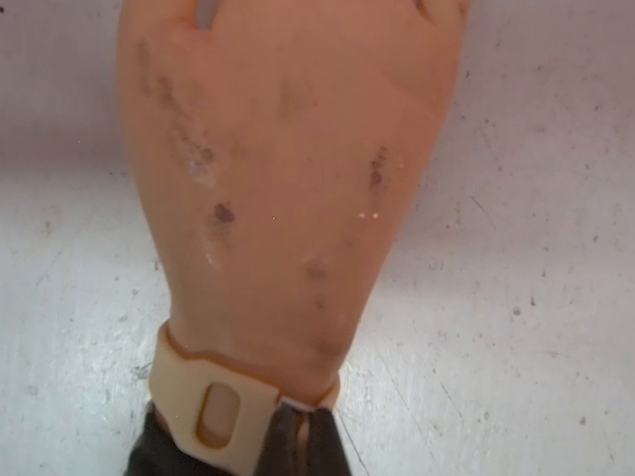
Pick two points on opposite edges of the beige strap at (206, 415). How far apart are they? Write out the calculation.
Real size ≈ 2.3 cm
Opposite edges: (185, 453), (232, 371)
Size in the image = √((232 − 185)² + (453 − 371)²) = 95 px
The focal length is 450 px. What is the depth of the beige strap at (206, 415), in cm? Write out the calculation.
Depth = focal length × real size ÷ size in the image = 450 × 2.3 ÷ 95 = 10.9 cm
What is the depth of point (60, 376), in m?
0.152
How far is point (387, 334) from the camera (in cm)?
15.3
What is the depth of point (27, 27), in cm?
14.0
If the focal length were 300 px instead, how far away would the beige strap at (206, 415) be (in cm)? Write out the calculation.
Depth = focal length × real size ÷ size in the image = 300 × 2.3 ÷ 95 = 7.3 cm
